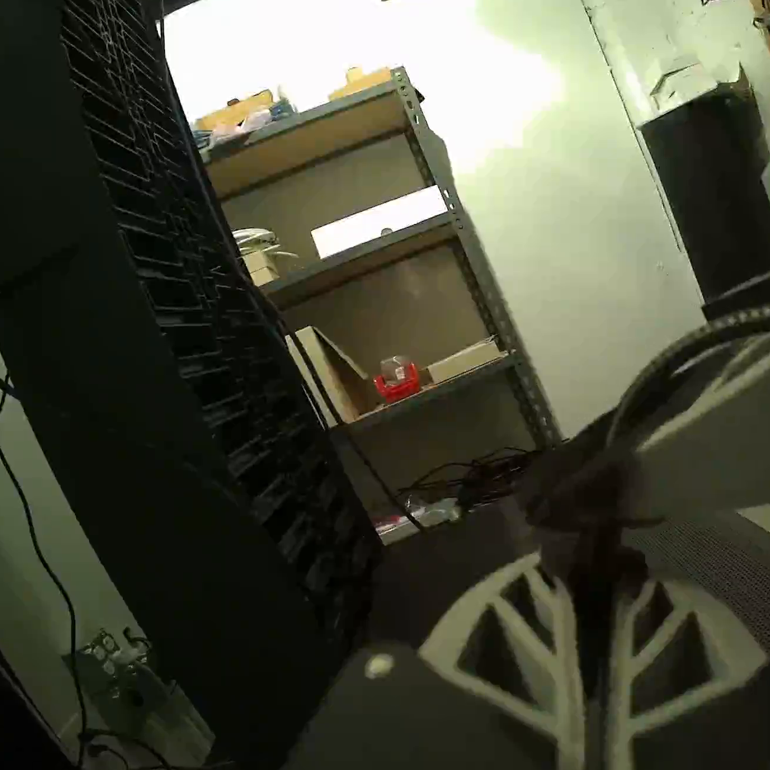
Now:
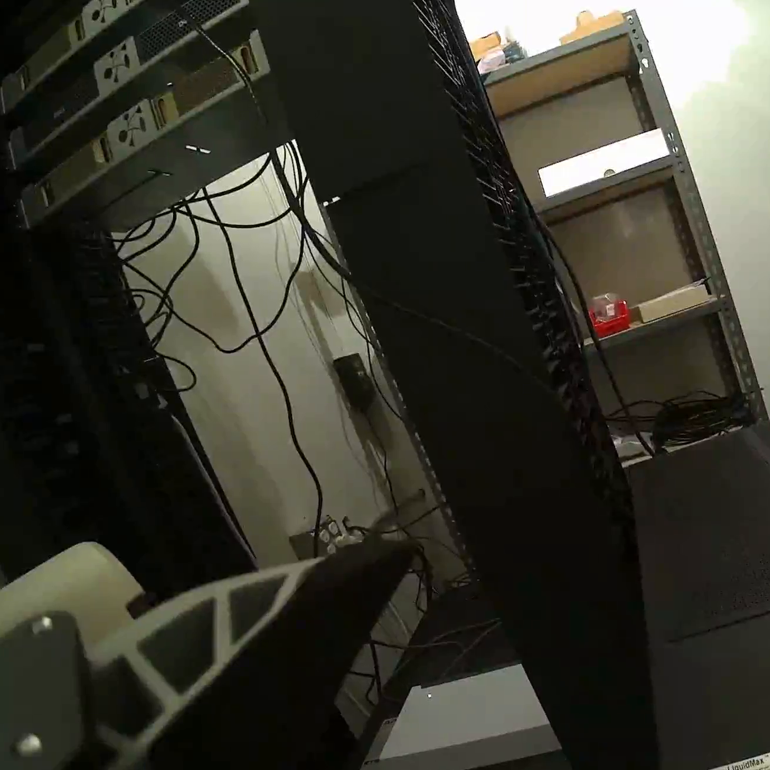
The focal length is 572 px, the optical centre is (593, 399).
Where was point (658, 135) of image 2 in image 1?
[435, 192]
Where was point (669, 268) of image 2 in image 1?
[464, 324]
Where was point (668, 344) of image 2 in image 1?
[466, 403]
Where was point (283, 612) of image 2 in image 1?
on the gripper
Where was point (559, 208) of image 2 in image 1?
[335, 270]
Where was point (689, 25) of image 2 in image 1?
[468, 82]
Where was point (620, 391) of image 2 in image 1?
[425, 455]
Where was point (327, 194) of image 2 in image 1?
out of view
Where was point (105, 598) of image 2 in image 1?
out of view
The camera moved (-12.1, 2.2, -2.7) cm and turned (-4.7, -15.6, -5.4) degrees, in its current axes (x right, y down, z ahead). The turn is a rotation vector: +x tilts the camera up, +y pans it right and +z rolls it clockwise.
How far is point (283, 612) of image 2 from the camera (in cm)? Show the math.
Same point in image 1: it moves with the camera, so can't triangulate
Depth: about 7.7 cm
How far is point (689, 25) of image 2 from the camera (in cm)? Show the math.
Same point in image 1: (468, 82)
Lens distortion: too large to triangulate
Depth: about 161.5 cm
